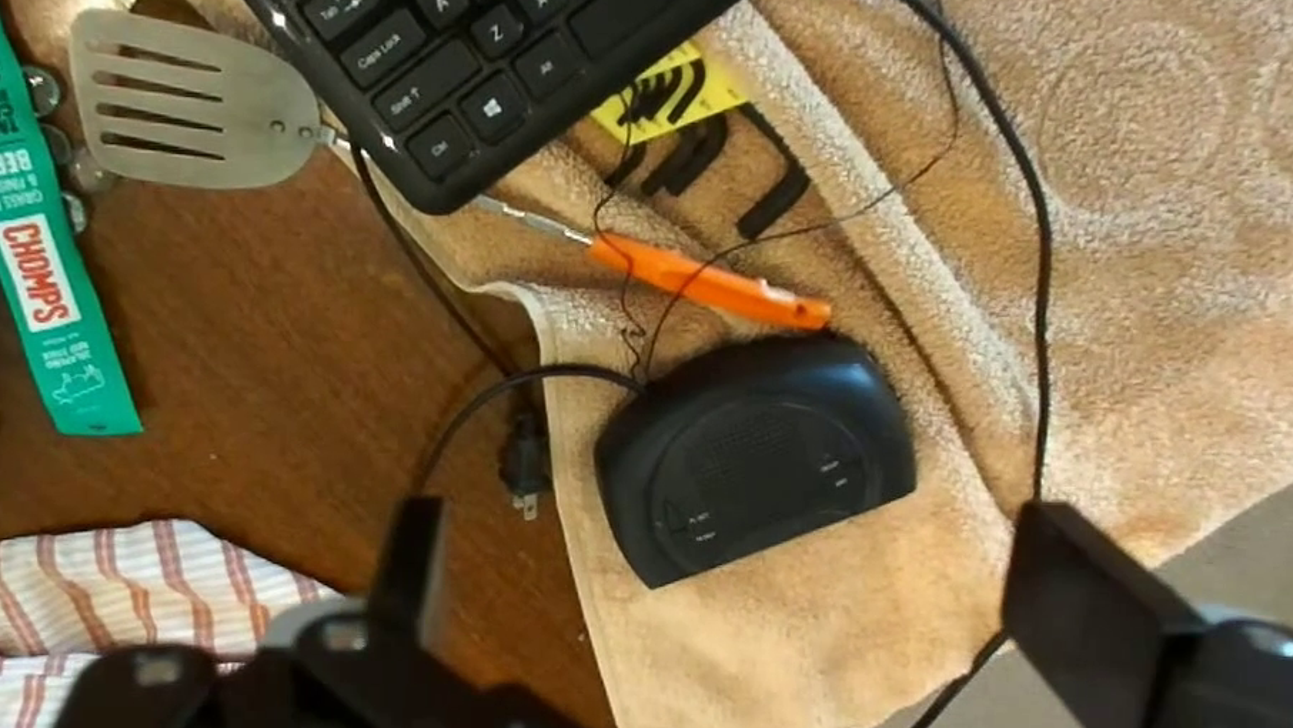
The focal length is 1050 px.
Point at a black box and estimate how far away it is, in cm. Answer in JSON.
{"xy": [758, 461], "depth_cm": 44.7}
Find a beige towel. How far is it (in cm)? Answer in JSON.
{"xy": [1175, 191], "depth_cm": 45.4}
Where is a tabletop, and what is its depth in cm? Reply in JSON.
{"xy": [274, 393], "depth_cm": 46.8}
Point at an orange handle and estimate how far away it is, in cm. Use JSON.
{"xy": [717, 280], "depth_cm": 42.8}
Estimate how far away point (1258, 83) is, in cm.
43.5
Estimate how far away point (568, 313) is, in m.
0.429
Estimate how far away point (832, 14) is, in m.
0.405
